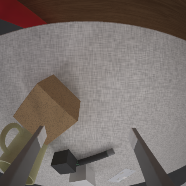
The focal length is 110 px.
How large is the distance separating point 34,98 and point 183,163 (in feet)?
2.06

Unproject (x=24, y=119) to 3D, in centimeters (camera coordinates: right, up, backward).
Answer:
(-9.0, -3.6, -12.2)

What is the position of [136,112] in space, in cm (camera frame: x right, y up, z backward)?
(8.6, -3.9, -20.1)

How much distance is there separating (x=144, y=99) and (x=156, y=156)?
22.2 centimetres

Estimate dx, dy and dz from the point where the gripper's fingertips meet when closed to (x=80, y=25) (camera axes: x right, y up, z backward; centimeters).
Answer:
(-1.3, 15.1, -3.2)

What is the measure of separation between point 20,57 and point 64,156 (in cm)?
21.4

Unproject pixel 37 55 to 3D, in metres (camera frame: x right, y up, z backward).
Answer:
(-0.092, 0.063, -0.158)

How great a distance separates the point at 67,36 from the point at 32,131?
0.15 m

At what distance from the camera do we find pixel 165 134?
23.0 centimetres

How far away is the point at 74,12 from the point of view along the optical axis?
50.4 cm

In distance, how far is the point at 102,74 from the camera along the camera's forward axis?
0.573 feet

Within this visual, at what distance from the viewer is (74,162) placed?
0.708 feet

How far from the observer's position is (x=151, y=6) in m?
0.35

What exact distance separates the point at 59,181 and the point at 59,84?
34.4cm

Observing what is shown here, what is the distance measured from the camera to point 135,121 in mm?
208

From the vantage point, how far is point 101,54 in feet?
0.54

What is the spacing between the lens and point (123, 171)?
0.27 metres

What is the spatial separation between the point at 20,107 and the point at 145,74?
0.20 m

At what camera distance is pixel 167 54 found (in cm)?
16.8
